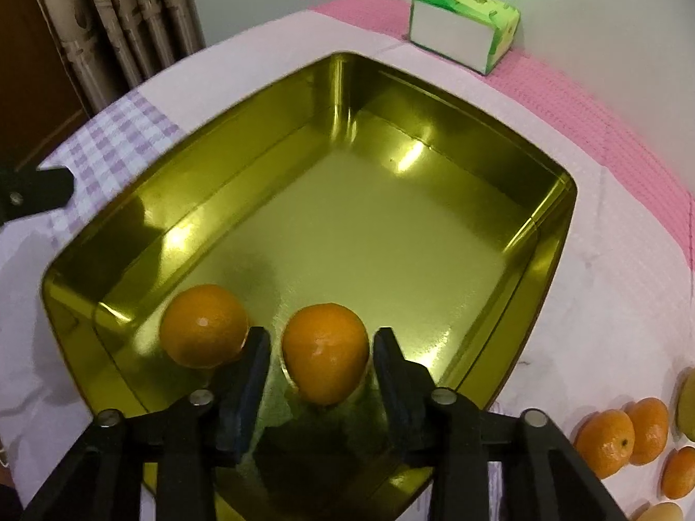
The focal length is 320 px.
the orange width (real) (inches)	1.3
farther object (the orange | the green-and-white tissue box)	green-and-white tissue box
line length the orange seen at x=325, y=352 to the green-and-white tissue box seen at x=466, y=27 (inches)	12.6
